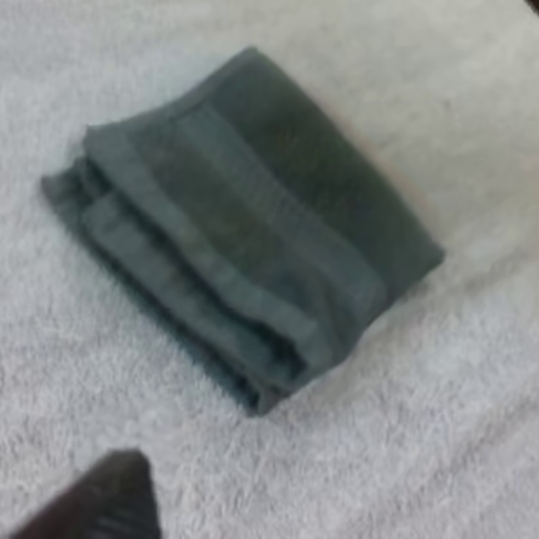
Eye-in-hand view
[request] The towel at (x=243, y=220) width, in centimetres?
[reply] Approximately 15.6 centimetres.
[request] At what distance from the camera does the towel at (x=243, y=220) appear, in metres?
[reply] Approximately 0.432 metres.
